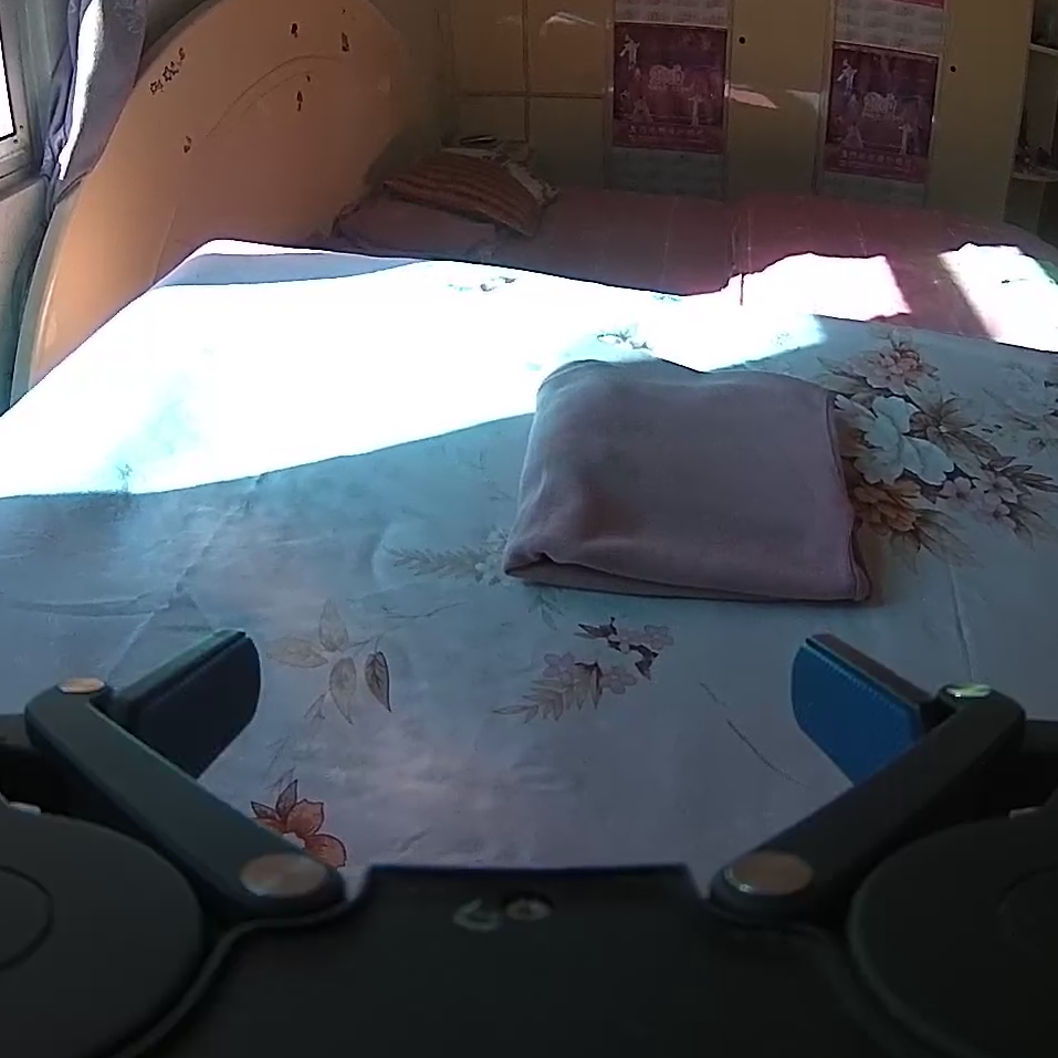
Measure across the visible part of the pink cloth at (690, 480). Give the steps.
True span ≈ 23.4 cm
Edges: (521, 465), (848, 495)
Apparent span = sqrt((848 - 521)^2 + (495 - 465)^2) = 328 px
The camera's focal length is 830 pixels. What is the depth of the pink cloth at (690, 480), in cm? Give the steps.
Distance from the camera = focal length * true span / apparent span = 830 * 23.4 / 328 = 59.2 cm
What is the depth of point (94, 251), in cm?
109.1
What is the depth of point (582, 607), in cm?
51.7
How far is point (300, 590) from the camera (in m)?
0.53
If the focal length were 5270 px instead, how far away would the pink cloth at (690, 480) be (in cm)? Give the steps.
Distance from the camera = focal length * true span / apparent span = 5270 * 23.4 / 328 = 376.0 cm
